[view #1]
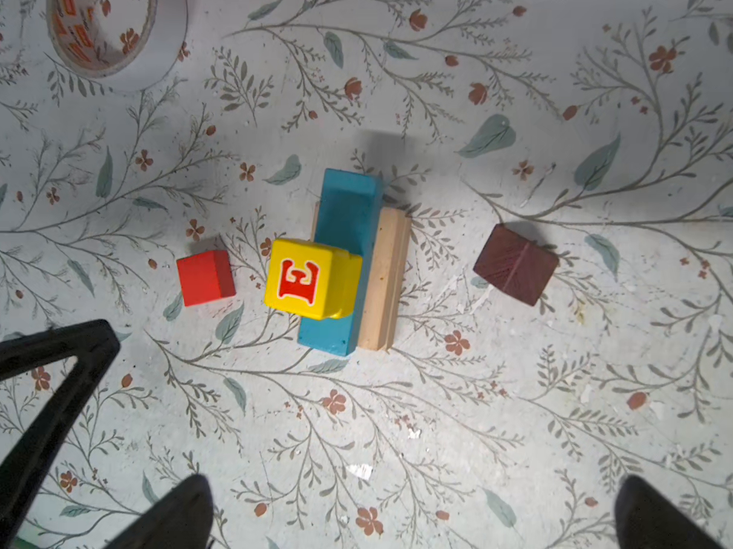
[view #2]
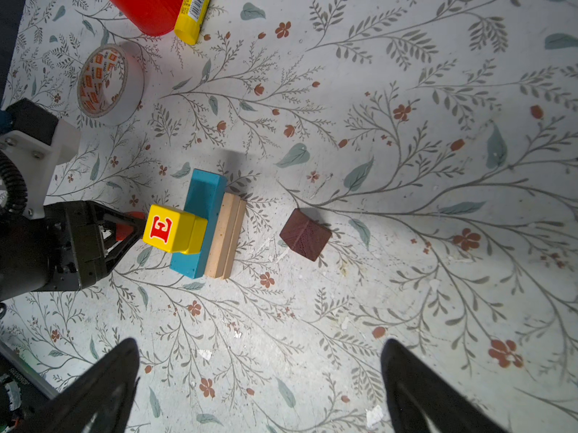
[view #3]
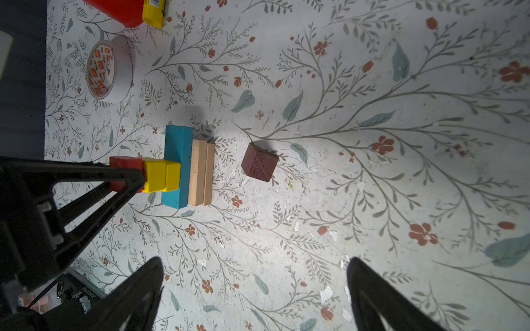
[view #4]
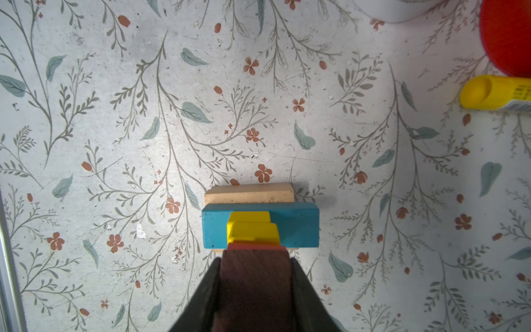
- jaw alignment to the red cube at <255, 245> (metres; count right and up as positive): (0.001, 0.010)
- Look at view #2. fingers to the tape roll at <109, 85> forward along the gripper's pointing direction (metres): 0.317
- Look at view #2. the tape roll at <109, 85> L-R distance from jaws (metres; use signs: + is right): -0.203
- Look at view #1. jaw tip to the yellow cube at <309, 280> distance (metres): 0.102
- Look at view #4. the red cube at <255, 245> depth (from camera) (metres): 0.094
